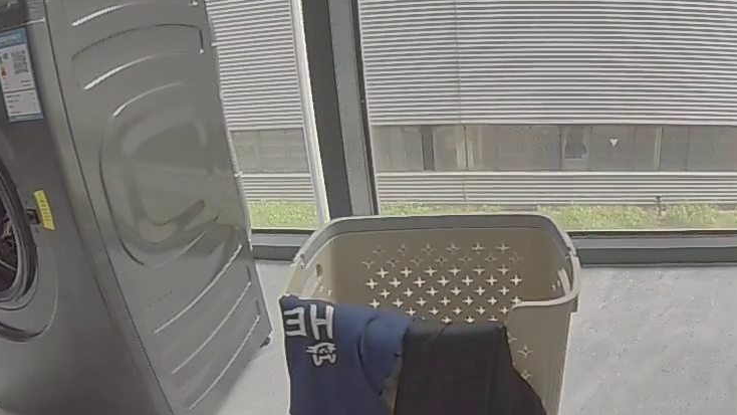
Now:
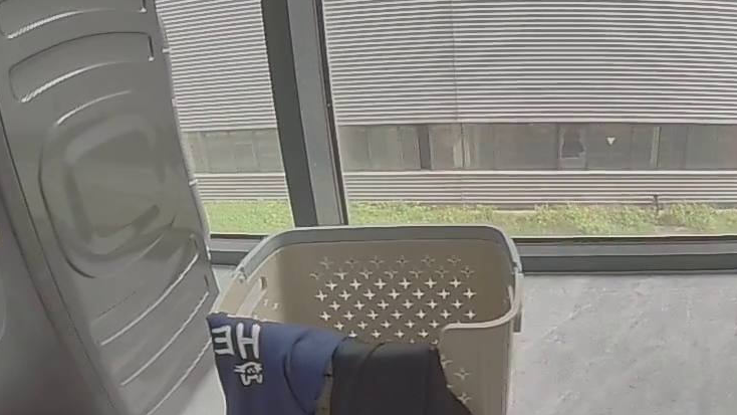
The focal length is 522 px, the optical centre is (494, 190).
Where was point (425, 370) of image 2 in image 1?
[493, 347]
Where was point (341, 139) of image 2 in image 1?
[374, 134]
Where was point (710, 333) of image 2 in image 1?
[734, 321]
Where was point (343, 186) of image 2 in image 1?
[374, 181]
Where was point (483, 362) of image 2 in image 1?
[544, 340]
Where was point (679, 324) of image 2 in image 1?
[704, 312]
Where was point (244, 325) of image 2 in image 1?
[317, 306]
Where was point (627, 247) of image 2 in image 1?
[650, 240]
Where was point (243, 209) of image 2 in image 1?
[273, 204]
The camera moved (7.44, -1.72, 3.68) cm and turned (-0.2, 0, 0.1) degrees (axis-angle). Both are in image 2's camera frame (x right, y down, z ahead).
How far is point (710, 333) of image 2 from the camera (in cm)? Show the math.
In image 1: (734, 321)
Lens distortion: too large to triangulate
Depth by eye ≈ 104.0 cm
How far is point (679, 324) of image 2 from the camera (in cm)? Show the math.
In image 1: (704, 312)
Lens distortion: too large to triangulate
Depth by eye ≈ 107.5 cm
